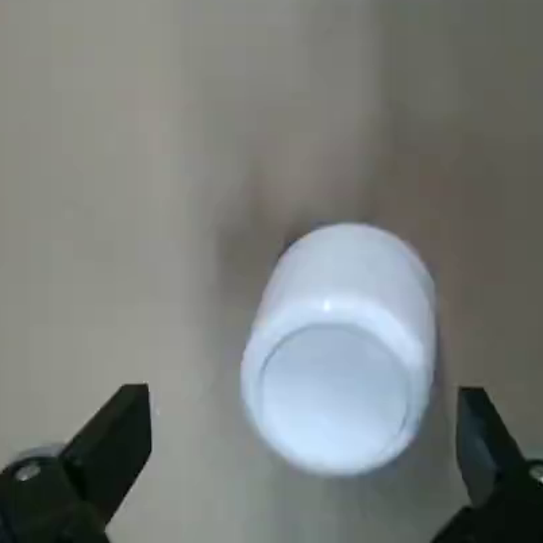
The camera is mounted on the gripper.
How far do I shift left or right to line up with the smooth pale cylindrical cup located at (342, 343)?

right: 1 centimeter

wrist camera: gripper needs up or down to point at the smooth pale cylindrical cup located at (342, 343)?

up

